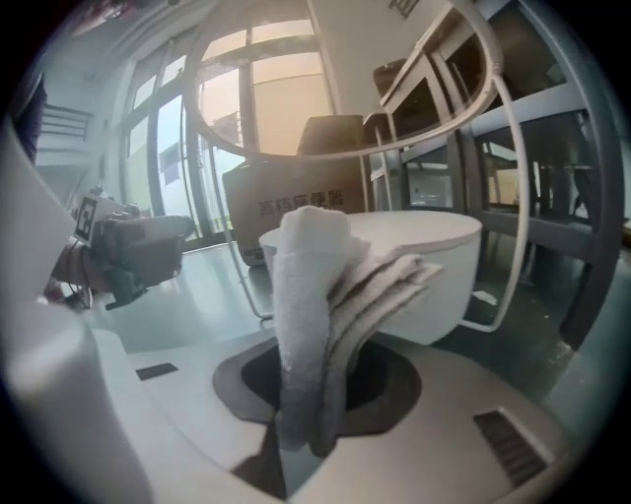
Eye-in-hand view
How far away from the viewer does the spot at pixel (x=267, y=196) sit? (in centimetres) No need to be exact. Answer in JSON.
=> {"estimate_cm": 65}
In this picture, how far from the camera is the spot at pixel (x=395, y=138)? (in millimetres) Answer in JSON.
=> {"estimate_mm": 572}
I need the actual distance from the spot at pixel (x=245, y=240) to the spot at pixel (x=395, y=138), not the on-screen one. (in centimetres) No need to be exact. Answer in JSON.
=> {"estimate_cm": 90}
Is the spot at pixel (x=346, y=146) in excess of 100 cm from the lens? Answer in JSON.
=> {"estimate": false}
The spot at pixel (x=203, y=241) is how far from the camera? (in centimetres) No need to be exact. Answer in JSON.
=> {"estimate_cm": 161}
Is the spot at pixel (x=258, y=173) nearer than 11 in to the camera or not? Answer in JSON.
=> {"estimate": false}
